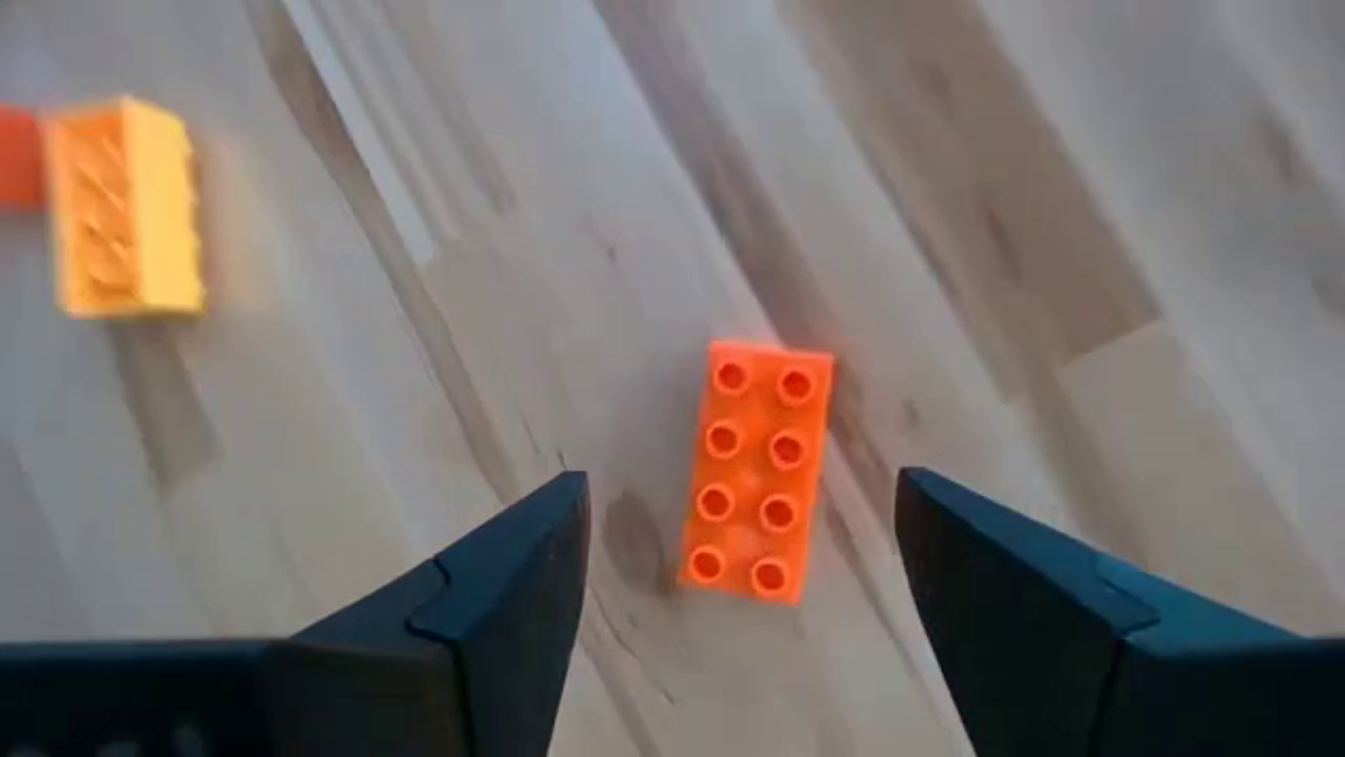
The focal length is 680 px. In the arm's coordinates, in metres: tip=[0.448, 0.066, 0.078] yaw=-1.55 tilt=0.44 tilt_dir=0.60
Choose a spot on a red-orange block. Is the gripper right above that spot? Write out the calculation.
Red-orange block: at (757, 474)
Spot straight below the gripper: (791, 457)
Offset right in the picture ≈ -0.009 m
Offset up in the picture ≈ -0.004 m
Picture right, in the arm's axes = (cos(yaw), sin(yaw)) = (cos(-1.55), sin(-1.55)) = (0.021, -1.000)
Picture up, in the arm's axes = (-sin(yaw), cos(yaw)) = (1.000, 0.021)
Move = offset right × picture right + offset up × picture up = -0.009 × (0.021, -1.000) + (-0.004) × (1.000, 0.021) = (-0.004, 0.009) m
Target = tip + move = (0.448, 0.066) + (-0.004, 0.009) = (0.444, 0.075) m
Distance to move = √((-0.004)² + 0.009²) = 0.010 m
Lined up (within 0.02 m)? 0.010 < 0.02, so yes
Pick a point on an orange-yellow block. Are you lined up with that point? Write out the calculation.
Orange-yellow block: at (127, 209)
Spot straight below the gripper: (791, 457)
Offset right in the picture ≈ -0.208 m
Offset up in the picture ≈ 0.073 m
Picture right, in the arm's axes = (cos(yaw), sin(yaw)) = (cos(-1.55), sin(-1.55)) = (0.021, -1.000)
Picture up, in the arm's axes = (-sin(yaw), cos(yaw)) = (1.000, 0.021)
Move = offset right × picture right + offset up × picture up = -0.208 × (0.021, -1.000) + 0.073 × (1.000, 0.021) = (0.069, 0.210) m
Target = tip + move = (0.448, 0.066) + (0.069, 0.210) = (0.517, 0.276) m
Distance to move = √(0.069² + 0.210²) = 0.221 m
Lined up (within 0.02 m)? 0.221 ≥ 0.02, so no
